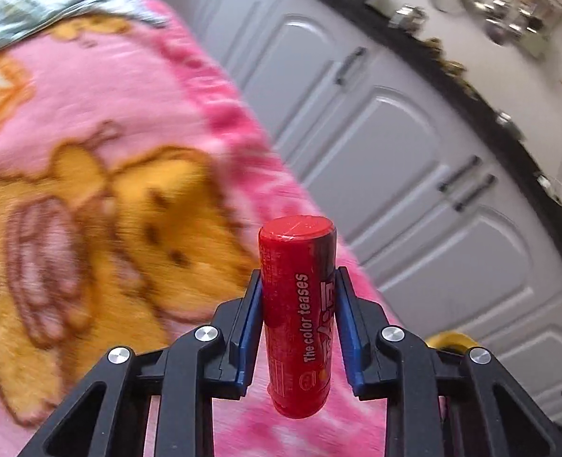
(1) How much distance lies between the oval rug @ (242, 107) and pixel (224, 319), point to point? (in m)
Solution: Oval rug not found
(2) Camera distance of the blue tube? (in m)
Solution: Blue tube not visible
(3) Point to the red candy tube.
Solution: (298, 317)
